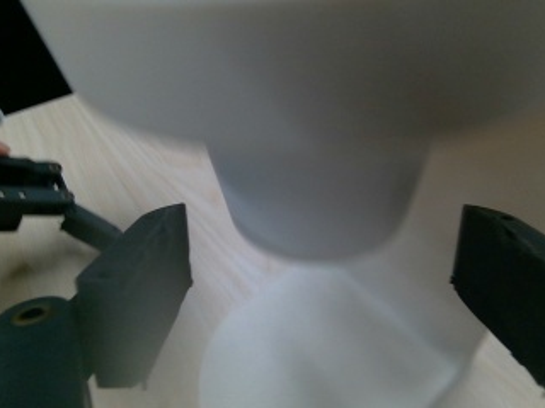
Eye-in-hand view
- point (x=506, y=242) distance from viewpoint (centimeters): 8
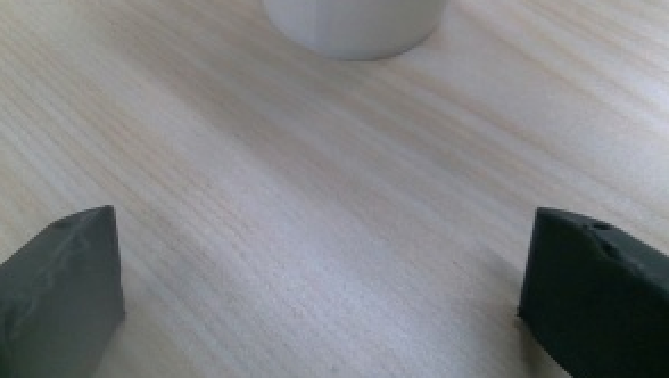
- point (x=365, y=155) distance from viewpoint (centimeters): 13
